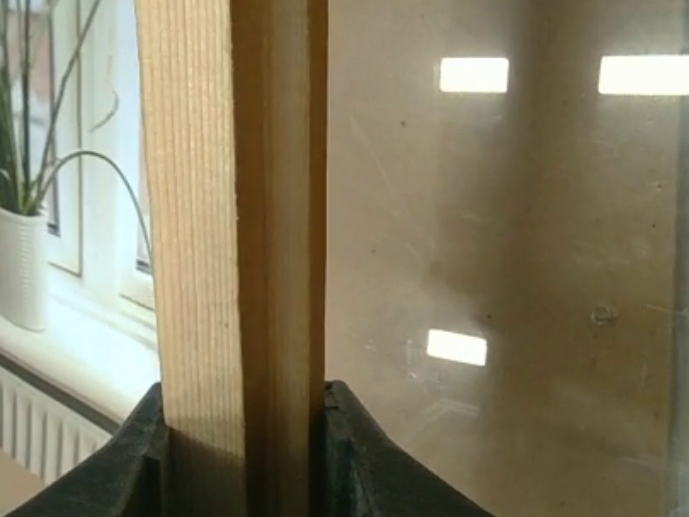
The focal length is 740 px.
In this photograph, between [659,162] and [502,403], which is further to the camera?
[502,403]

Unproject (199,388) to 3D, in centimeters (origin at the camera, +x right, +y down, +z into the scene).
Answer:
(-2.2, 1.9, 10.8)

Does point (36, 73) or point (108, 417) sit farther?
point (108, 417)

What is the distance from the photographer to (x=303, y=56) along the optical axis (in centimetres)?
11.4

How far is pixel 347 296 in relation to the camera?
187 millimetres

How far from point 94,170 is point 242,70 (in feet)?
0.466

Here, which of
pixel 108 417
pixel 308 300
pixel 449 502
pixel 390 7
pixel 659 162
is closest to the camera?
pixel 449 502

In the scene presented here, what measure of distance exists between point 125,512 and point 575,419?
113 millimetres

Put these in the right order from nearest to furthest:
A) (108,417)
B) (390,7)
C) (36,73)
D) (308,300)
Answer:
(308,300), (390,7), (36,73), (108,417)

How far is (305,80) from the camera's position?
0.115 m

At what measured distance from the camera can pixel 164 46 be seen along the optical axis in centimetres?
10.0

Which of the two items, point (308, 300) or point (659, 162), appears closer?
point (308, 300)

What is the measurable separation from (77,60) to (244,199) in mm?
144

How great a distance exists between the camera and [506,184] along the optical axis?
16.0cm

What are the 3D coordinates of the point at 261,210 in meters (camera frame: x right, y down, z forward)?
(-0.012, -0.007, 0.107)

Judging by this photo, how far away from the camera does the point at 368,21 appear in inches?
6.61

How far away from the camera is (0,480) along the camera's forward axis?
0.316m

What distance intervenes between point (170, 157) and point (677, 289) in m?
0.100

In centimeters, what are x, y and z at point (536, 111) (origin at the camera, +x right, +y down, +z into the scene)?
(3.7, -2.9, 15.4)

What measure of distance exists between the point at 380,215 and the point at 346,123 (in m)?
0.023

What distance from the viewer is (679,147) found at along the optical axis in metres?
0.142

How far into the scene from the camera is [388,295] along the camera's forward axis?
0.181 meters
